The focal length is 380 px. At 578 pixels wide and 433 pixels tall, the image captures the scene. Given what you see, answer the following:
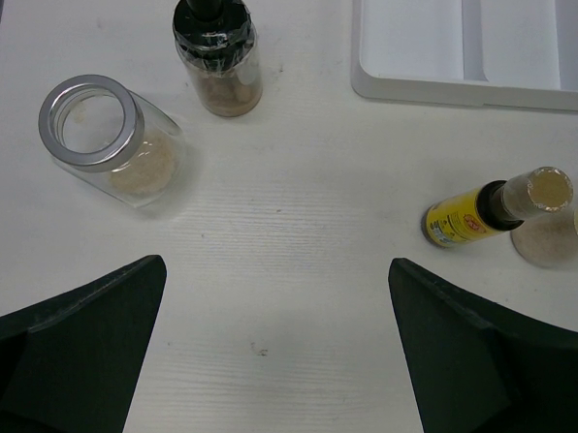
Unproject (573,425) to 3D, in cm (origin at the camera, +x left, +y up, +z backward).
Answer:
(-4.2, -3.1, -5.5)

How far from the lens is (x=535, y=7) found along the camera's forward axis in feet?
1.317

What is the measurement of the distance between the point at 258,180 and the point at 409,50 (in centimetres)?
20.7

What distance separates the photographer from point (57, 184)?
1.166 ft

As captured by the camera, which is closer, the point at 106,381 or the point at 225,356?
the point at 106,381

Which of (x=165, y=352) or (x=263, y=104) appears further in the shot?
(x=263, y=104)

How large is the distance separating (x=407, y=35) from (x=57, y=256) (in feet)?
1.334

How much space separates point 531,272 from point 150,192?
0.355 metres

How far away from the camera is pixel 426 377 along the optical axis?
108mm

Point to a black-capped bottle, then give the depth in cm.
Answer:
(217, 50), 26.9 cm

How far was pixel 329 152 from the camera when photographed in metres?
0.370

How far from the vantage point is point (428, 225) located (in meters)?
0.344

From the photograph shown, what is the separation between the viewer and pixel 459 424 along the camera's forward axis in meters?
0.086

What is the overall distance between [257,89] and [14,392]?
1.063ft

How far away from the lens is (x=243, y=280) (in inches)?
13.62

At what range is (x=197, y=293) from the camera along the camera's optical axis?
1.124 ft

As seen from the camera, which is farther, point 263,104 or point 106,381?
point 263,104

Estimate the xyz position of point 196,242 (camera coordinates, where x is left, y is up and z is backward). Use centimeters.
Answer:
(8.5, -2.4, -35.1)
